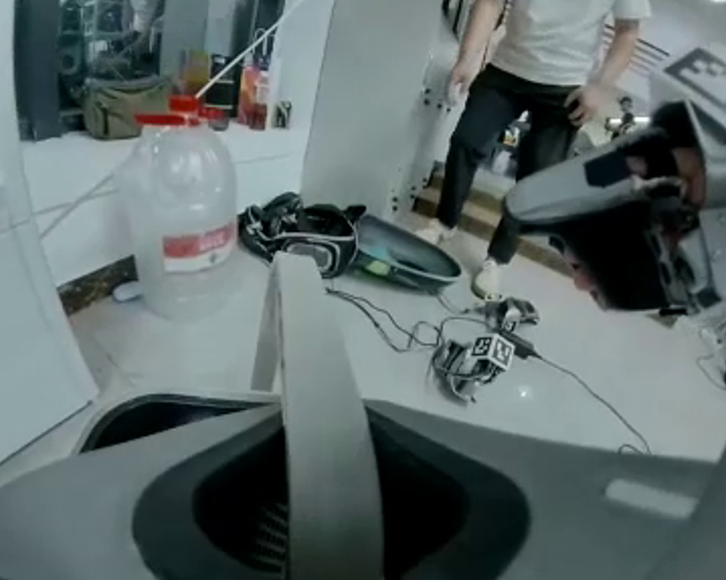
> Would you say pixel x=158, y=106 or pixel x=223, y=102 is farther from the camera?
pixel x=223, y=102
> quick check: pixel x=407, y=186 or pixel x=377, y=23 closer to cam?
pixel x=377, y=23
> the depth at pixel x=445, y=320? (Unit: centimeters)
101.2
> Is pixel x=551, y=310 more distant from the camera than 200 centimeters? Yes or no?
no
> Please report the distance between the lens and pixel x=310, y=128. (Unit: centimeters)
118.2
> Next, the distance between pixel x=377, y=23 and pixel x=158, y=106. (Unit: centimeters)
83.3
